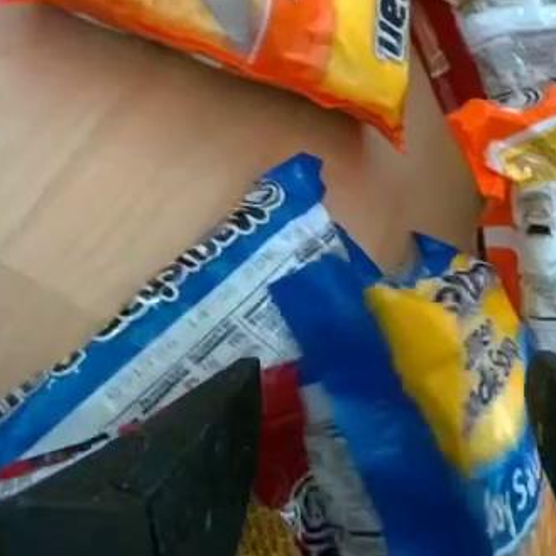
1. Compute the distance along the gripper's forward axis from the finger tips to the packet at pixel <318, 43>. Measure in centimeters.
7.9cm.
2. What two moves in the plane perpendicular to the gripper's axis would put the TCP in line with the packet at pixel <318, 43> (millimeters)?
15mm left, then 68mm up.
